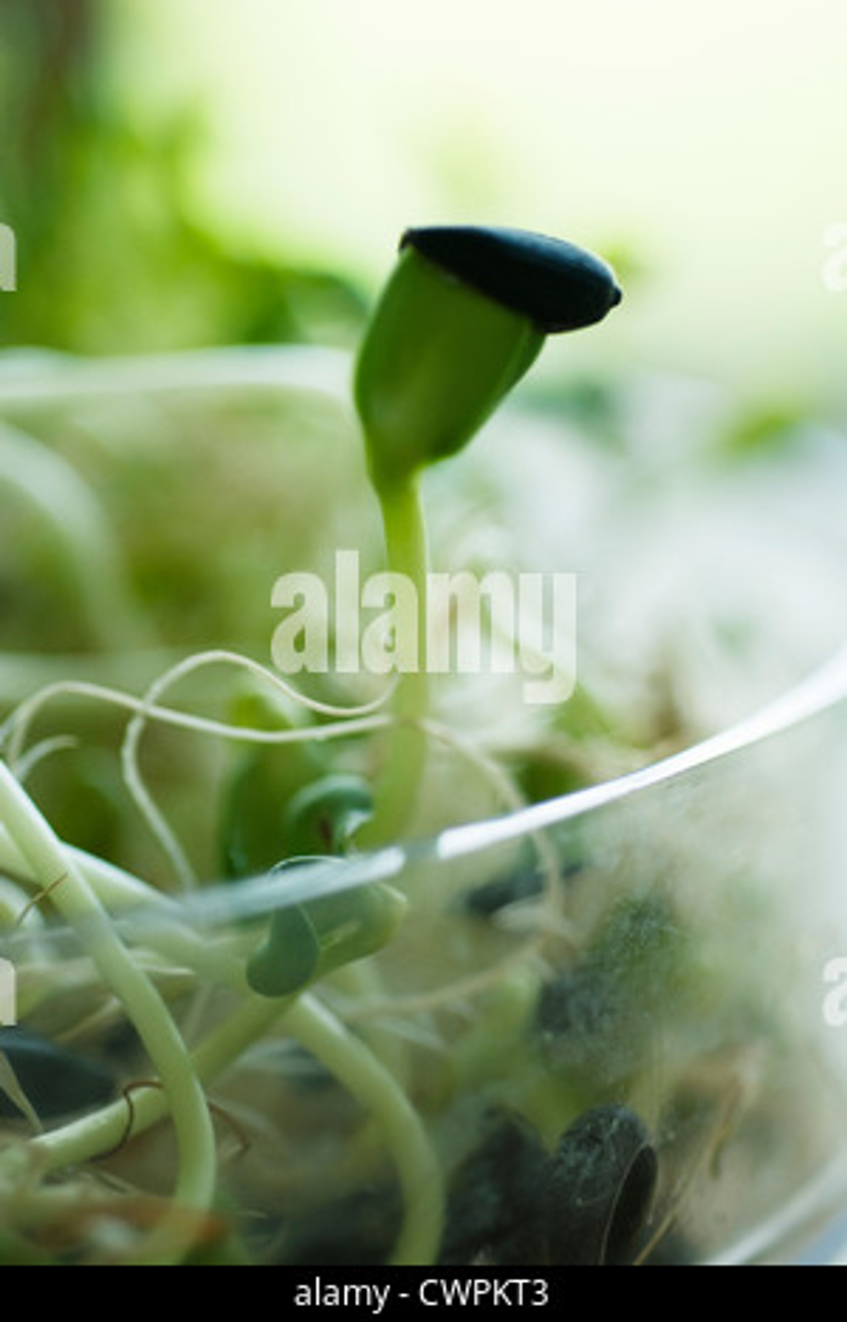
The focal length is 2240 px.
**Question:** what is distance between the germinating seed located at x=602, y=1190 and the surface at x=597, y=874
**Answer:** about 1.7 cm

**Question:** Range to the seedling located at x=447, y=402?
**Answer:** about 10.9 cm

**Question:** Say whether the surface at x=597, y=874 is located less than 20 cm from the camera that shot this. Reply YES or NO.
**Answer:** YES

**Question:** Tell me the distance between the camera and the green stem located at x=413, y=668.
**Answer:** about 12.0 cm

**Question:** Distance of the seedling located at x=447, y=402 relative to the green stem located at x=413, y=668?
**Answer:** about 1.7 cm

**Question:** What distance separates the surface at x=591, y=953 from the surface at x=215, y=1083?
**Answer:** about 1.9 cm

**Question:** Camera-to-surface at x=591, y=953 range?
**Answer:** about 10.7 cm

